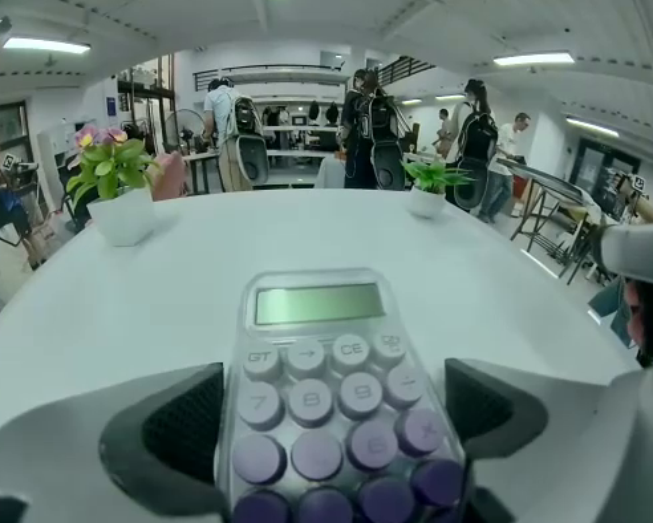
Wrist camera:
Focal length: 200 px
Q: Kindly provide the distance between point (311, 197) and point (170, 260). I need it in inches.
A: About 10.1 in.
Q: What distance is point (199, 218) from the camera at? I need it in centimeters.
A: About 28.0 cm.
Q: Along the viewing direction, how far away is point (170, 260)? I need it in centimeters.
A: About 18.8 cm.
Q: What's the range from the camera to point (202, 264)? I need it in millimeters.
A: About 183 mm.
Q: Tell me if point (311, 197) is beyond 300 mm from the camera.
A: Yes.
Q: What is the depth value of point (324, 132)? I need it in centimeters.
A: About 317.3 cm.
